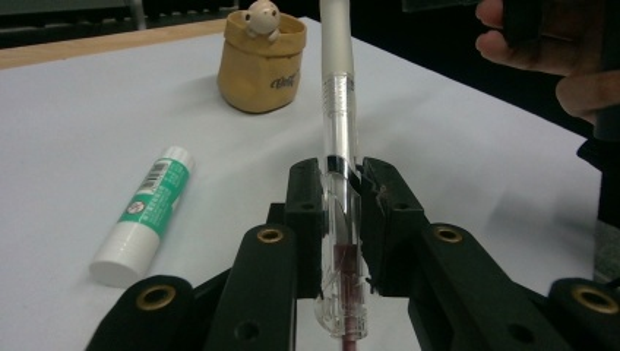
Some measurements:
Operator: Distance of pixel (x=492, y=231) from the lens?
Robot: 0.247 metres, roughly.
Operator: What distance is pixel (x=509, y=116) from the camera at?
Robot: Roughly 0.411 metres.
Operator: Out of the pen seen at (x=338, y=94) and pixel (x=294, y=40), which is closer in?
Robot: I'd say the pen seen at (x=338, y=94).
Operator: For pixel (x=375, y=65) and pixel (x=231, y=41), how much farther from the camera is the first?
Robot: Roughly 0.185 metres.
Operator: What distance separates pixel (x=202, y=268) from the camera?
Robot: 0.183 metres.
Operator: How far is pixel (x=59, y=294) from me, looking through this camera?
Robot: 0.159 metres.
